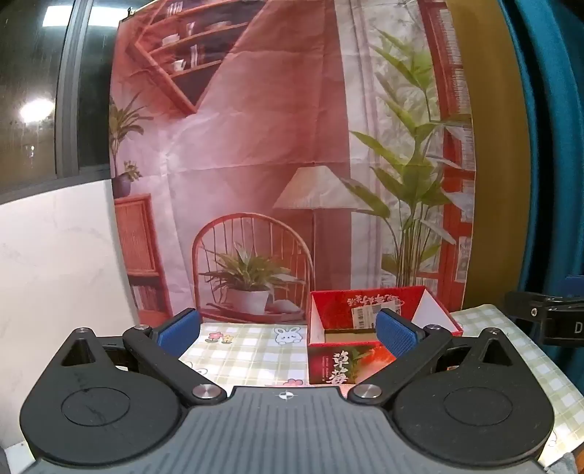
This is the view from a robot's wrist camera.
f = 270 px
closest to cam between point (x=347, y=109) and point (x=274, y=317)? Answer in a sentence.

It looks like point (x=347, y=109) is nearer.

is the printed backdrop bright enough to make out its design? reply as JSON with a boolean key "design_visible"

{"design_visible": true}

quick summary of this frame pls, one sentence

A black gripper with blue pads is in front of an open red and white box on a checked tablecloth, with a printed room scene hanging behind it.

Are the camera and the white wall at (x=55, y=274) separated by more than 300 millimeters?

Yes

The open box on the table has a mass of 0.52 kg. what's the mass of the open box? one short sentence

The open box has a mass of 0.52 kg.

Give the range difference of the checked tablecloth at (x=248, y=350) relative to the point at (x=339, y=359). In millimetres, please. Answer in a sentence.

The checked tablecloth at (x=248, y=350) is 197 millimeters farther back.

